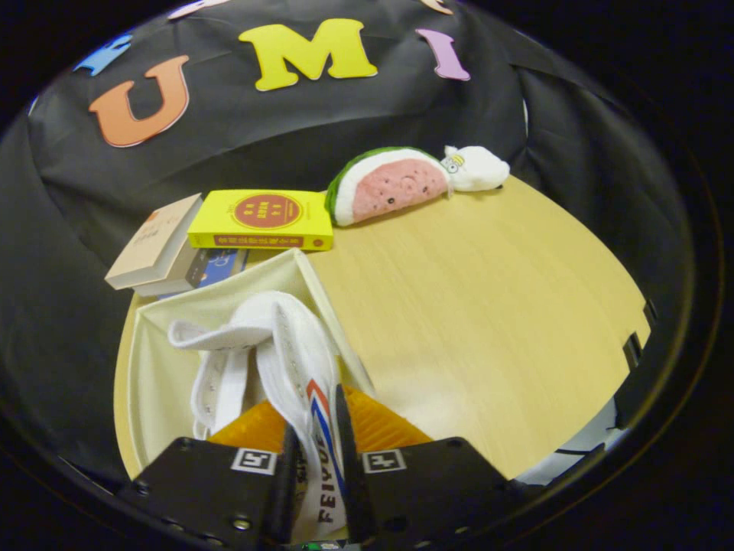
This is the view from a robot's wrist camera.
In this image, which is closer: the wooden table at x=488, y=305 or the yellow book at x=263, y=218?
From the camera's viewpoint, the closer of the wooden table at x=488, y=305 and the yellow book at x=263, y=218 is the wooden table.
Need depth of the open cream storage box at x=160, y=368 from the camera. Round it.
The depth at the open cream storage box at x=160, y=368 is 17 cm.
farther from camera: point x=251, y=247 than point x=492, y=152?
No
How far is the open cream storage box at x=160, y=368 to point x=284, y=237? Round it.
Measured in 3D, the distance from the open cream storage box at x=160, y=368 to point x=284, y=237 is 31 cm.
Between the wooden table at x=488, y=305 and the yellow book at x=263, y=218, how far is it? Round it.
In the real scene, the yellow book at x=263, y=218 and the wooden table at x=488, y=305 are separated by 42 cm, point to point.
